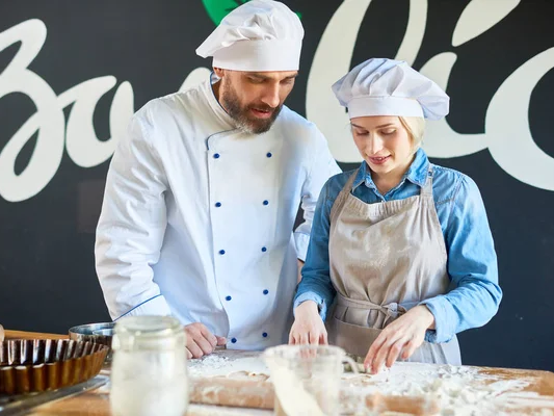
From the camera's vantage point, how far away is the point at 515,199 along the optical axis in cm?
292

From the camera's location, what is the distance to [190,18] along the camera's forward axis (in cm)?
332

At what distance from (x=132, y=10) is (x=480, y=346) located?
92.4 inches

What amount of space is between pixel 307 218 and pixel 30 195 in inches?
77.2

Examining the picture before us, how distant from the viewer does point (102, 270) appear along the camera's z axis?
6.32ft

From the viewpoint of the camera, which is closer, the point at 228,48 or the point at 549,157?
the point at 228,48

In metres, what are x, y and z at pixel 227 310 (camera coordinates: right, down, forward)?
(-0.15, 0.30, 1.99)

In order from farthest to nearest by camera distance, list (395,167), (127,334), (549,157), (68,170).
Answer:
(68,170), (549,157), (395,167), (127,334)

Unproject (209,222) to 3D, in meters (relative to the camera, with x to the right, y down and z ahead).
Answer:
(-0.20, 0.04, 2.01)

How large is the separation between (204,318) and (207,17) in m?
1.80

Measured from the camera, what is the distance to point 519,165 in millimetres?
2890

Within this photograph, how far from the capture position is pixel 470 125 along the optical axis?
9.65 ft

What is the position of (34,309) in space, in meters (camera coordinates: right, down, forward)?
(-1.32, 0.55, 3.64)

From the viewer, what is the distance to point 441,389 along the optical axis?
4.60 feet

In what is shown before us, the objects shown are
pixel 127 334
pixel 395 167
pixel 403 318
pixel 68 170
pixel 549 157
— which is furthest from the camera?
pixel 68 170

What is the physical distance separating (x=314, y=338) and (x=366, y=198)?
0.45m

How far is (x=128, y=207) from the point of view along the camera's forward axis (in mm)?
1945

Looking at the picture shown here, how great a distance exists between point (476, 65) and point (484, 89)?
0.12 m

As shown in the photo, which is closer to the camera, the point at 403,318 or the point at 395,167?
the point at 403,318

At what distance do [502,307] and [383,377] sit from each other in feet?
5.33

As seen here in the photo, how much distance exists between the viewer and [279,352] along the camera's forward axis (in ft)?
3.49

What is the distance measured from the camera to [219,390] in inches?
55.1

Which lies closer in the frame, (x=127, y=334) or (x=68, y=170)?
(x=127, y=334)
